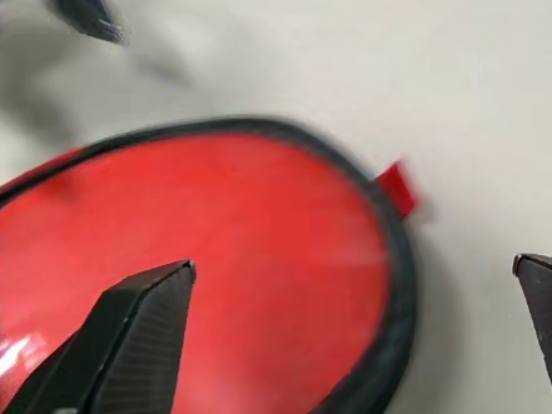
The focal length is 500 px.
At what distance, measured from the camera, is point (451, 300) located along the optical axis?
0.190m

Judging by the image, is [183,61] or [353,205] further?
[183,61]

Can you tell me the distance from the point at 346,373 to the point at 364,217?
6.5 centimetres

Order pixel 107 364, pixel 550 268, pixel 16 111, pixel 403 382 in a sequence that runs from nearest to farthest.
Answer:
1. pixel 107 364
2. pixel 550 268
3. pixel 403 382
4. pixel 16 111

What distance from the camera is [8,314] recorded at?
0.189 meters

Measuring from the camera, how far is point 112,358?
6.5 cm

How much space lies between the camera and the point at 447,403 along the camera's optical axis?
16.7 centimetres

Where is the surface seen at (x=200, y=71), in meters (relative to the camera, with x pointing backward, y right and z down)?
(-0.294, -0.043, -0.078)

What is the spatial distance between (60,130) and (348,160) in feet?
0.519

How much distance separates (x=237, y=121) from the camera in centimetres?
23.9

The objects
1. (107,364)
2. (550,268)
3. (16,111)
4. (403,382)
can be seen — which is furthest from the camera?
(16,111)

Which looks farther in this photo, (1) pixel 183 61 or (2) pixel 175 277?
(1) pixel 183 61

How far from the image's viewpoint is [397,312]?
0.179m

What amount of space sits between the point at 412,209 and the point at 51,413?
179mm

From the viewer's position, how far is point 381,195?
0.688 feet

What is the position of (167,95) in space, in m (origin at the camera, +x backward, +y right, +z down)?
(-0.283, -0.060, -0.062)

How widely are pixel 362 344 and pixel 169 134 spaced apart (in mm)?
131

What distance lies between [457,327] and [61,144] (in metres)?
0.216

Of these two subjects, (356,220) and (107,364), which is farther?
(356,220)

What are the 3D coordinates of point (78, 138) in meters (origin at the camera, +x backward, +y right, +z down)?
(-0.271, -0.105, -0.037)

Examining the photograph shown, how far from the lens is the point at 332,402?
0.161 metres

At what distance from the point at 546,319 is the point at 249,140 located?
0.160 m

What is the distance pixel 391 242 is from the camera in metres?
0.195
